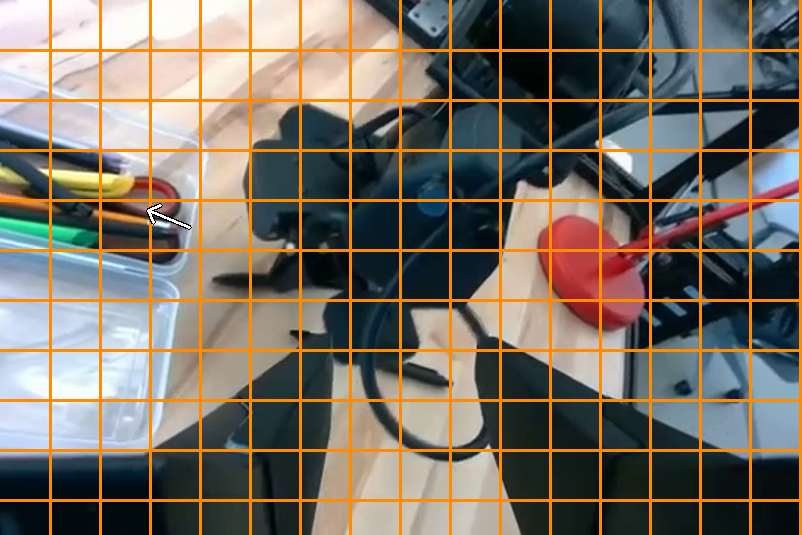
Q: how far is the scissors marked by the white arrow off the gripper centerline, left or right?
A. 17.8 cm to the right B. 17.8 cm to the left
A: B. 17.8 cm to the left
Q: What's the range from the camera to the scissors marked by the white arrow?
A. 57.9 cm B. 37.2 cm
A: B. 37.2 cm
